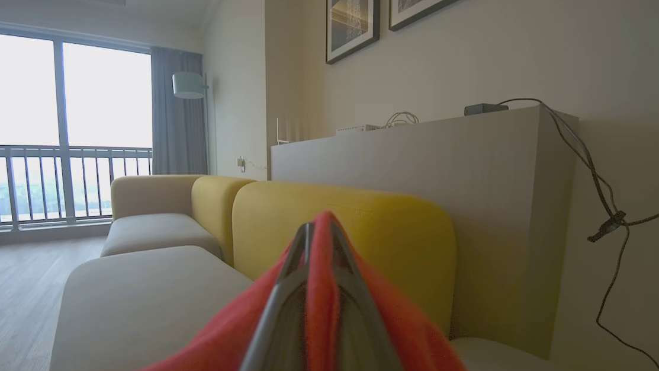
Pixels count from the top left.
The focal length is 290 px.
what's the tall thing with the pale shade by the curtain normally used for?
It's a lamp, used to light up the room.
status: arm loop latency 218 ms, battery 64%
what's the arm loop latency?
218 ms
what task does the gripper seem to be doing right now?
holding a red cloth
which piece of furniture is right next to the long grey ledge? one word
sofa
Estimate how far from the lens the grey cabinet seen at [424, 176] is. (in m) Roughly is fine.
0.8
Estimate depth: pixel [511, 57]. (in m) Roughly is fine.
0.9
